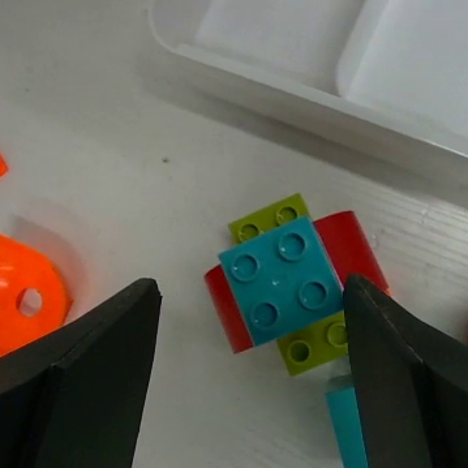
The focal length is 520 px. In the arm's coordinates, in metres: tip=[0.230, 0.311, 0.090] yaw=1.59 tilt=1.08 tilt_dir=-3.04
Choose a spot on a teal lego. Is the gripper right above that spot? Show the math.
Teal lego: pixel (283, 279)
Spot straight below the gripper: (257, 290)
Offset right in the image ≈ 0.008 m
Offset up in the image ≈ 0.003 m
Image right, in the arm's axes = (cos(yaw), sin(yaw)) = (cos(1.59), sin(1.59)) = (-0.019, 1.000)
Image up, in the arm's axes = (-sin(yaw), cos(yaw)) = (-1.000, -0.019)
Move = offset right × image right + offset up × image up = 0.008 × (-0.019, 1.000) + 0.003 × (-1.000, -0.019) = (-0.003, 0.008) m
Goal = tip + move = (0.230, 0.311) + (-0.003, 0.008) = (0.227, 0.319) m
Distance to move = √((-0.003)² + 0.008²) = 0.009 m
Lined up (within 0.02 m)? 0.009 < 0.02, so yes
